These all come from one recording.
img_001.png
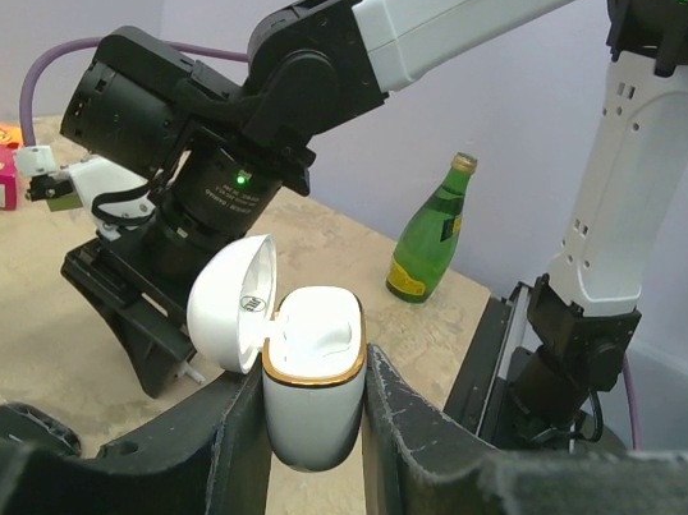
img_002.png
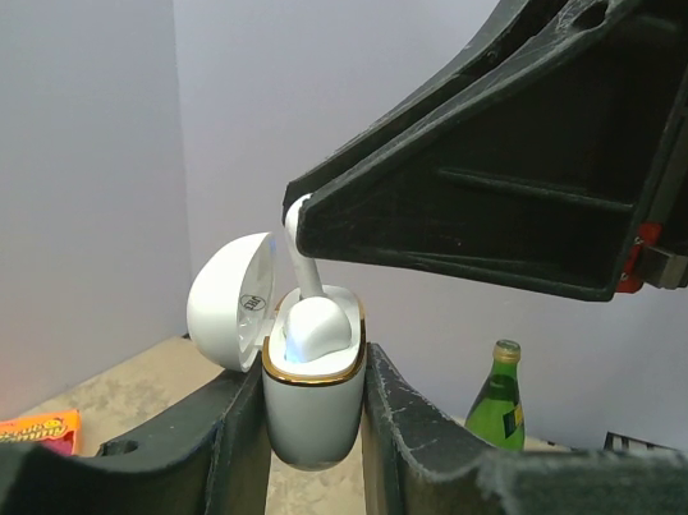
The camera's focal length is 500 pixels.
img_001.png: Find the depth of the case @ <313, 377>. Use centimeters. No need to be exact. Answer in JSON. {"result_cm": 10}
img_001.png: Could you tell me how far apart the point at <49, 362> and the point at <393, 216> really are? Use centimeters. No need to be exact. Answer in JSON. {"result_cm": 55}
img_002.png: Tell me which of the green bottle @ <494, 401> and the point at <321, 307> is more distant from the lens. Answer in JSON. {"result": "green bottle @ <494, 401>"}
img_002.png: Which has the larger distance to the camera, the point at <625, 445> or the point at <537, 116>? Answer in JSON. {"result": "point at <625, 445>"}
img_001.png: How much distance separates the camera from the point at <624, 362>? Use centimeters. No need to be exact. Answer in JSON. {"result_cm": 43}
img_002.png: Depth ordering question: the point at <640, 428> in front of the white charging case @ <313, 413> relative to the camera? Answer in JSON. {"result": false}
